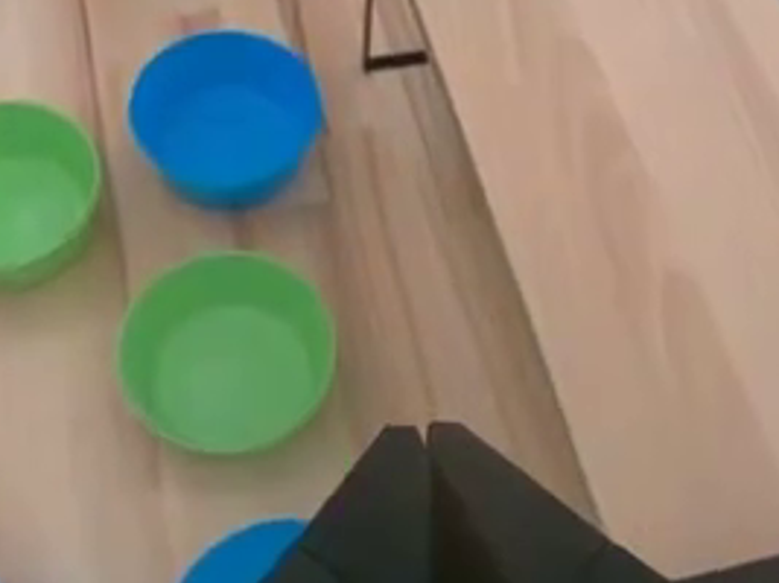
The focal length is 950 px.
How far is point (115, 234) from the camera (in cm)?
59.3
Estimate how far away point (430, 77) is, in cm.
65.9
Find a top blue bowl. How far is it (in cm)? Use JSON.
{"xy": [223, 97], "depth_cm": 63.9}
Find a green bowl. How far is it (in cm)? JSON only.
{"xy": [231, 336], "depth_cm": 55.9}
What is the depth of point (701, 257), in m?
0.428
